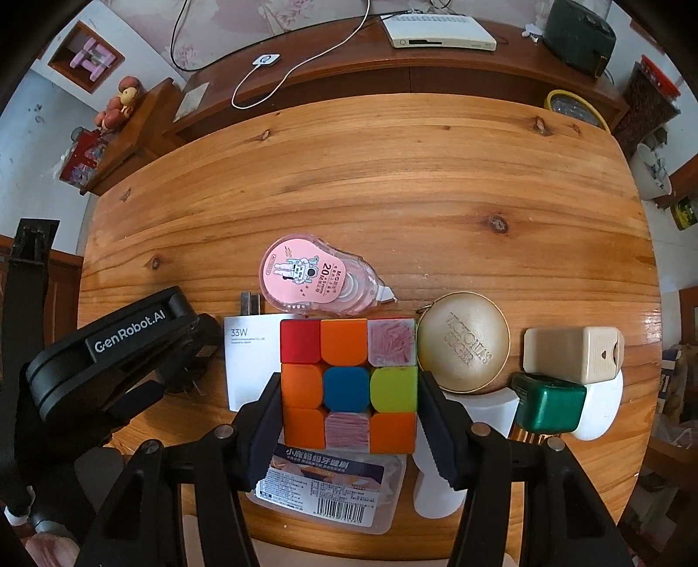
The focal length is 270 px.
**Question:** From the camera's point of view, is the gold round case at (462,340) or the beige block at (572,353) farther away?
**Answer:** gold round case

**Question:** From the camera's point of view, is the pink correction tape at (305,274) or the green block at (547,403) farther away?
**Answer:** pink correction tape

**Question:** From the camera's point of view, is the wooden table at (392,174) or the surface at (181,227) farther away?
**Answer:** surface at (181,227)

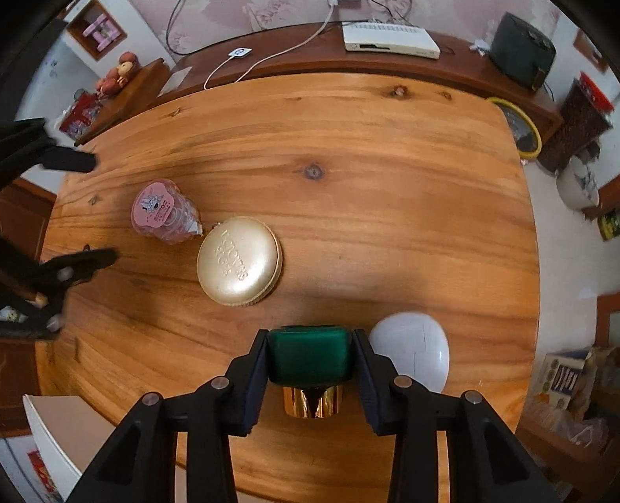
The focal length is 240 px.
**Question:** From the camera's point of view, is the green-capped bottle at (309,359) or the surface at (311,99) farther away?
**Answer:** surface at (311,99)

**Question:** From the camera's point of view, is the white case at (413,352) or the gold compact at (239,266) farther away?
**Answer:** gold compact

